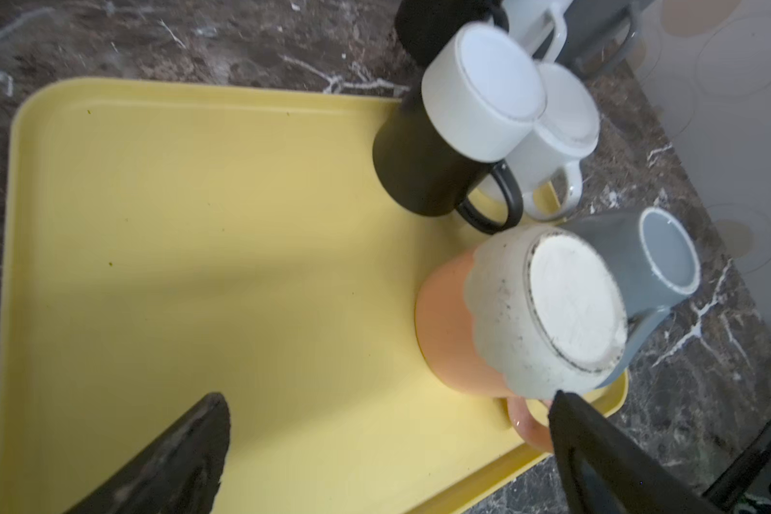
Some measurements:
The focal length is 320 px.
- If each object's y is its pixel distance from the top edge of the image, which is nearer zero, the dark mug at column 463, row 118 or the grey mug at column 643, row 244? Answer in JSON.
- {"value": "the dark mug"}
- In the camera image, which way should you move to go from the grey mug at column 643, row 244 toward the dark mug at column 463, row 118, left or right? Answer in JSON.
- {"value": "left"}
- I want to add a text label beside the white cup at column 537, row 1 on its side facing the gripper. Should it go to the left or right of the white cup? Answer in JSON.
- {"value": "left"}
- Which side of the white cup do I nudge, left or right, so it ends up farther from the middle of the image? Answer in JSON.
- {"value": "left"}
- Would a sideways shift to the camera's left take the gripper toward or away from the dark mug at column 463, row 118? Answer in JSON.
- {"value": "away from"}
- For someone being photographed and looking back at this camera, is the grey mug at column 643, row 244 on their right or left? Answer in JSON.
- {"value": "left"}
